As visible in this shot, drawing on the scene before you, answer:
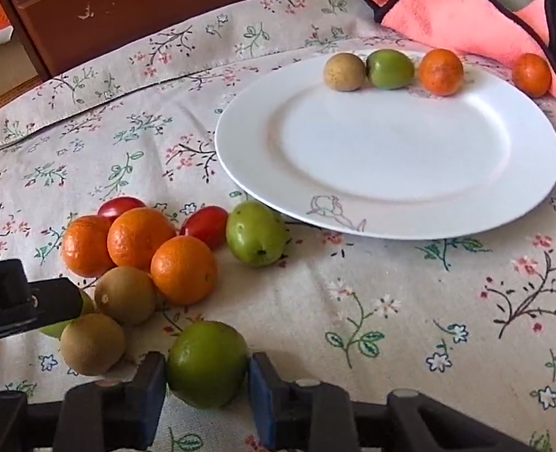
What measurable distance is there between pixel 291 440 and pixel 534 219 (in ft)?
0.57

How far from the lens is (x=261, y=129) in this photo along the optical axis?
0.27 m

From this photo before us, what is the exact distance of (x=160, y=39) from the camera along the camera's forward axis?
14.63 inches

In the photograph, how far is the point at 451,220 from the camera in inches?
7.45

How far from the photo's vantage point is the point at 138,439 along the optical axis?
0.09m

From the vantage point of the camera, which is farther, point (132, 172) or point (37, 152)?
point (37, 152)

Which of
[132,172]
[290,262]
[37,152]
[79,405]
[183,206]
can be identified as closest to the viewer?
[79,405]

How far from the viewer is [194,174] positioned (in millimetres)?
270

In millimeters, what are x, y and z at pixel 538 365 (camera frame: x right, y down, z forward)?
(105, 51, 151)

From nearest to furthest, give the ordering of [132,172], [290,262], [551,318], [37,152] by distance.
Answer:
1. [551,318]
2. [290,262]
3. [132,172]
4. [37,152]

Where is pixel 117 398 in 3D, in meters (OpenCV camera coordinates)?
(-0.036, 0.039, 0.093)

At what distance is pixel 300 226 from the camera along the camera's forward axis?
0.22m

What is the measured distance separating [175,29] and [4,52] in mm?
264

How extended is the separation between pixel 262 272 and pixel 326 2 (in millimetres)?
301

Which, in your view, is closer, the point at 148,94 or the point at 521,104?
the point at 521,104

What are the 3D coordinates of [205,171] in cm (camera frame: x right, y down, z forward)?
(-4.4, -3.3, 27.1)

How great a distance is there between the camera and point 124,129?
33.3 centimetres

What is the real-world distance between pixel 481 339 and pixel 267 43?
0.32m

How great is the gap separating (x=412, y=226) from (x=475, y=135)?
0.10 metres

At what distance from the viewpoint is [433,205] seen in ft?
0.66

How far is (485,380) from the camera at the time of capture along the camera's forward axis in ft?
0.49

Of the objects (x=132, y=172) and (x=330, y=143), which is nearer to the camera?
(x=330, y=143)
